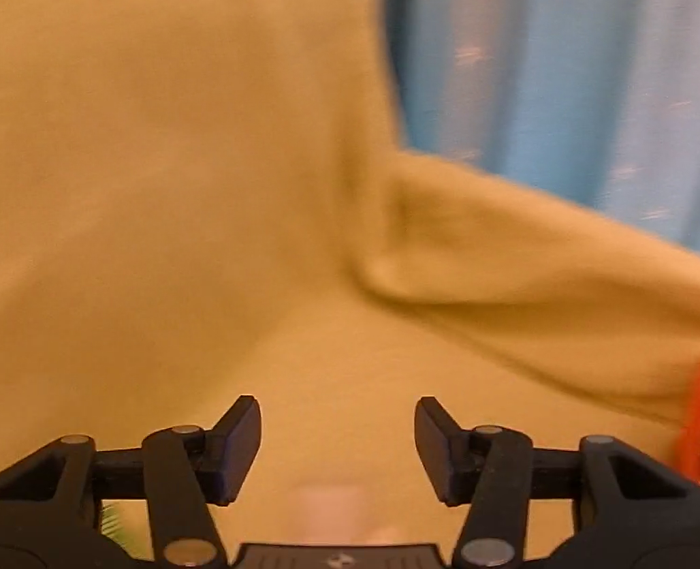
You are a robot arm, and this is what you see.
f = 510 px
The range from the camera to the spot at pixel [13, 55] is 18 centimetres.
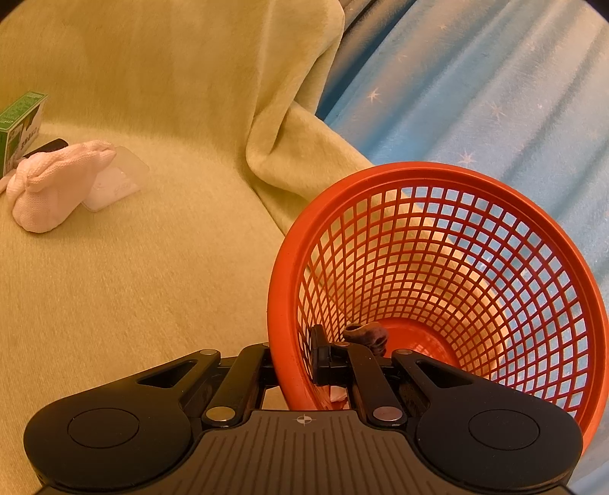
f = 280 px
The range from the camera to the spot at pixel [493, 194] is 15 centimetres.
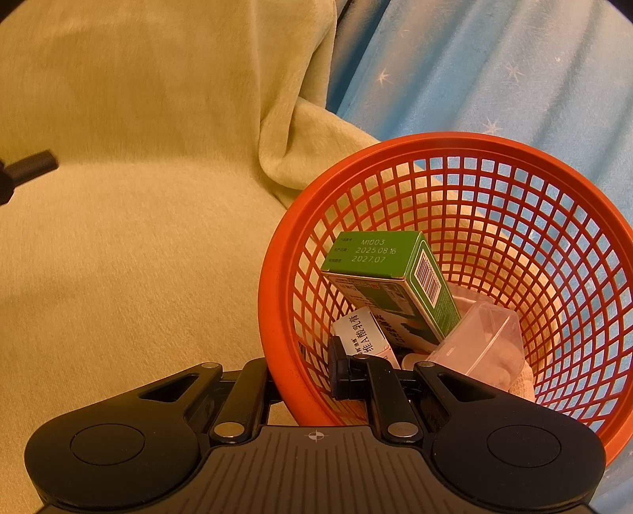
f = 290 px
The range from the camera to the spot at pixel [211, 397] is 7 centimetres.
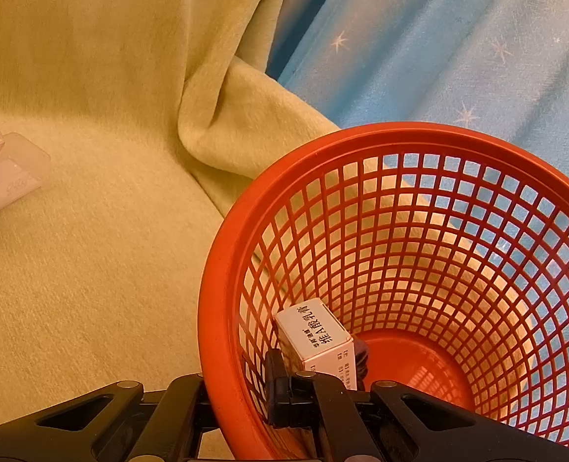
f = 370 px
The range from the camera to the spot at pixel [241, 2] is 43 centimetres.
